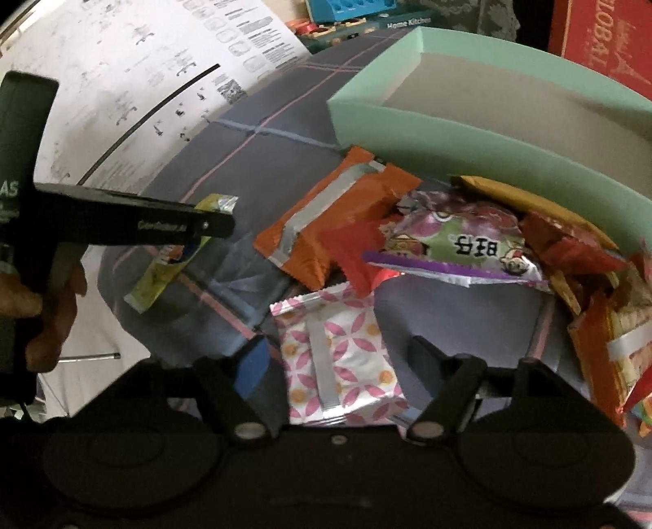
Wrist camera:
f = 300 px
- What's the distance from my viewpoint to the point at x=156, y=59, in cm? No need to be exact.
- 34 cm, roughly.
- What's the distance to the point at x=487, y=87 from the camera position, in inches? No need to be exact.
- It's 10 in away.
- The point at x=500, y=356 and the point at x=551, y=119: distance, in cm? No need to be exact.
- Close to 25 cm.
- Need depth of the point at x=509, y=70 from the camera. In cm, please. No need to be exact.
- Approximately 28 cm.
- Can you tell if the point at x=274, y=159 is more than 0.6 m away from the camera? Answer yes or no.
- No.
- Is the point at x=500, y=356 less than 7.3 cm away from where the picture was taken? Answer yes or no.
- No.
